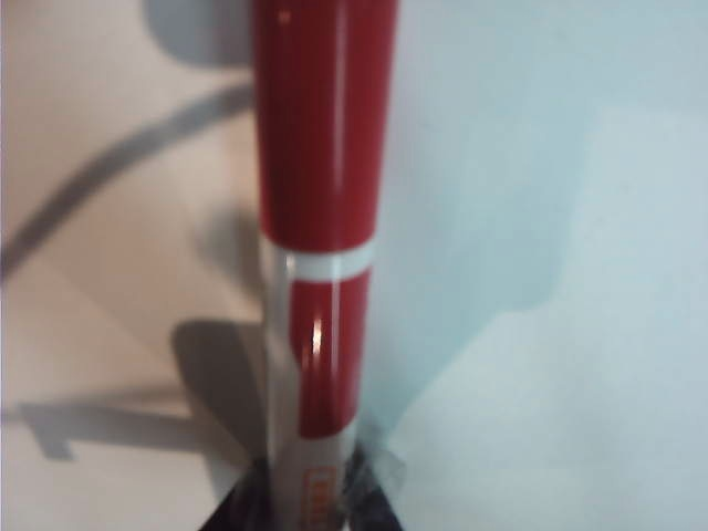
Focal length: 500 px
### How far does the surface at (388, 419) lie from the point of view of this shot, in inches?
4.1 inches

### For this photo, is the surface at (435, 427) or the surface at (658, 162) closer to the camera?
the surface at (658, 162)

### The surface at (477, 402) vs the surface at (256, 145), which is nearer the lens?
the surface at (256, 145)

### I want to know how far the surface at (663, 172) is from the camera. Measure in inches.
2.8 inches

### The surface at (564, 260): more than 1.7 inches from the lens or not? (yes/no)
yes

